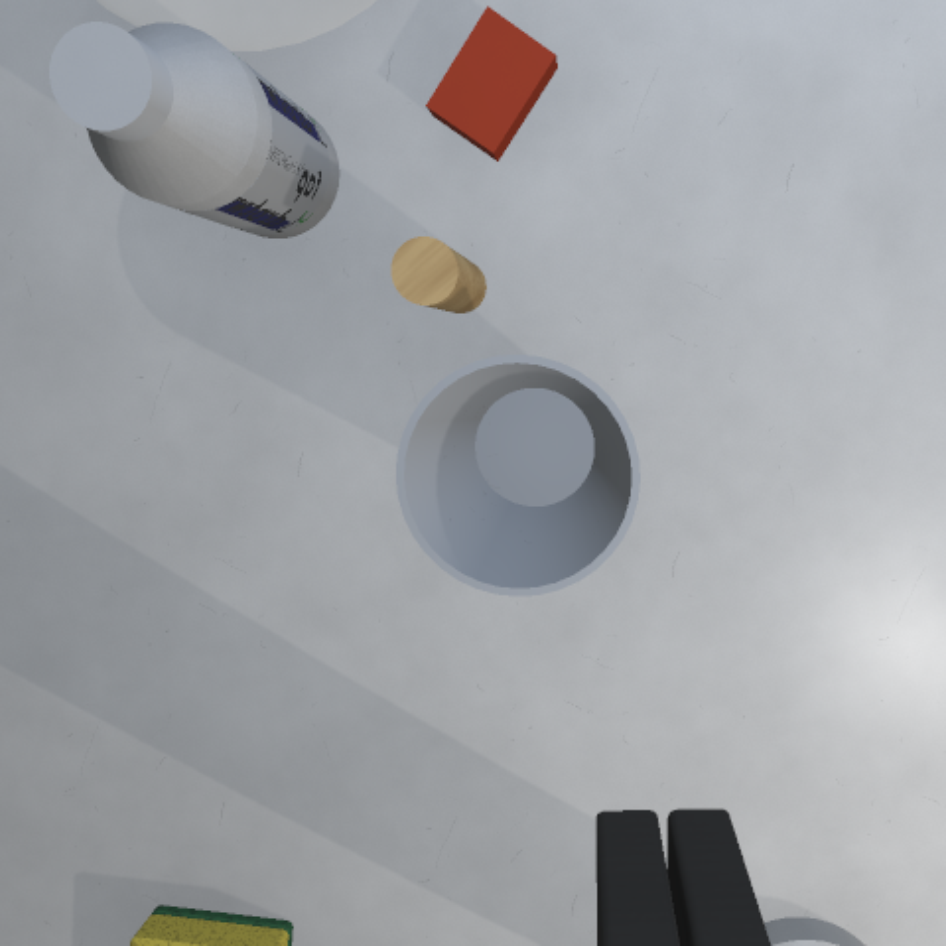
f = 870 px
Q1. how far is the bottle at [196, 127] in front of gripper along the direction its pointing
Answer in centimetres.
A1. Approx. 20.2 cm.

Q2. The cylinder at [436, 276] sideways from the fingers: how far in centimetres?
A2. 5.9 cm to the left, more or less.

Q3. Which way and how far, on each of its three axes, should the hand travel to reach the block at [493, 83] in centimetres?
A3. Head 4.3 cm to the left, 16.1 cm up and 29.8 cm forward.

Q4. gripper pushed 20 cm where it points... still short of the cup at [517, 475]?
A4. yes

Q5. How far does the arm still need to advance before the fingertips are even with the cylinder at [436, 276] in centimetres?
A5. 23.0 cm more.

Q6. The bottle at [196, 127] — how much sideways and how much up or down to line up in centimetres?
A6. It needs 13.0 cm to the left and 12.4 cm up.

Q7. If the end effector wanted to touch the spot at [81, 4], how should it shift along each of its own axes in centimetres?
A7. To get to the spot at [81, 4]: 22.5 cm to the left, 19.9 cm up and 32.1 cm forward.

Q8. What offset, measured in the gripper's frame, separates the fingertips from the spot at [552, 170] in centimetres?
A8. 1.9 cm to the left, 12.9 cm up and 31.5 cm forward to reach the spot at [552, 170].

